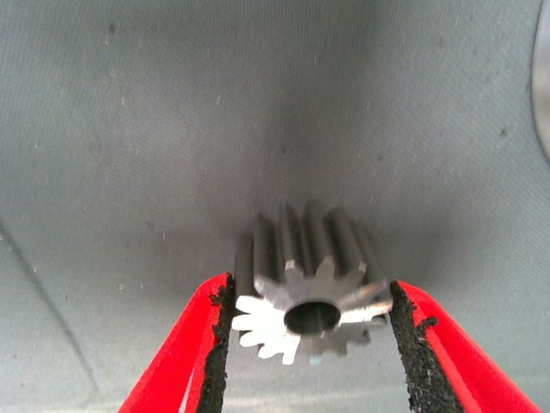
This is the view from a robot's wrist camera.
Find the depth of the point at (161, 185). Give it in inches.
3
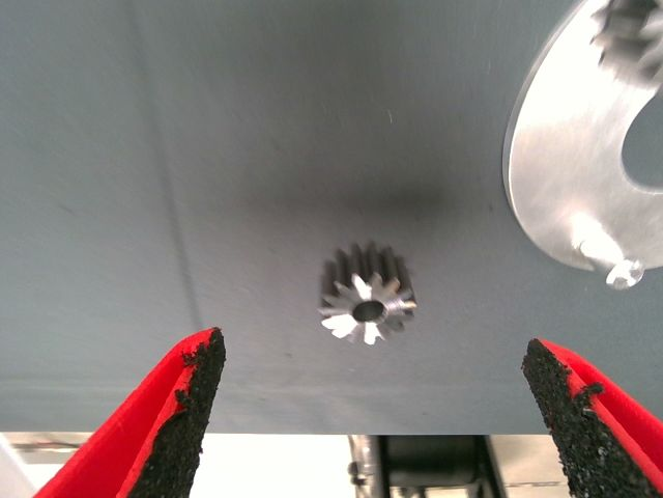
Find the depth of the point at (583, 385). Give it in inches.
3
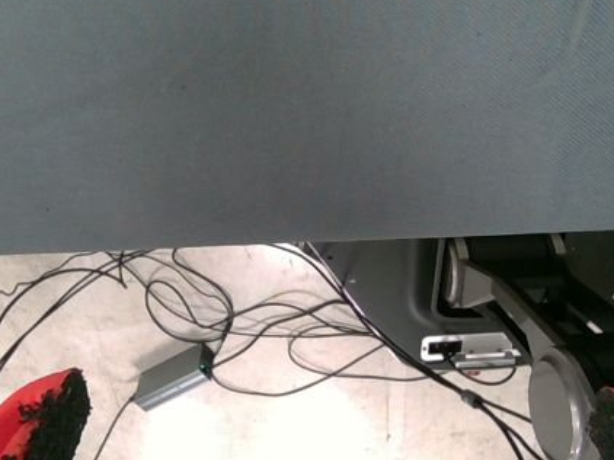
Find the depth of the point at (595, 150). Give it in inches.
8
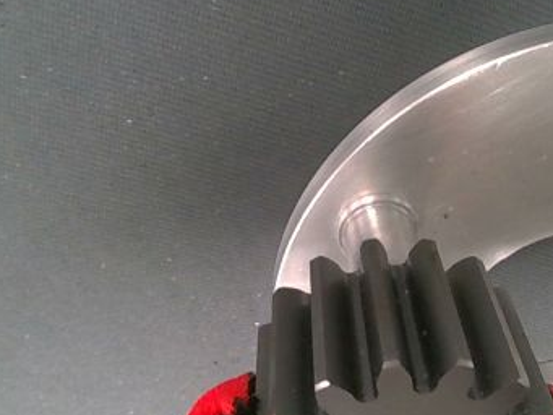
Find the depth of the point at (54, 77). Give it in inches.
5
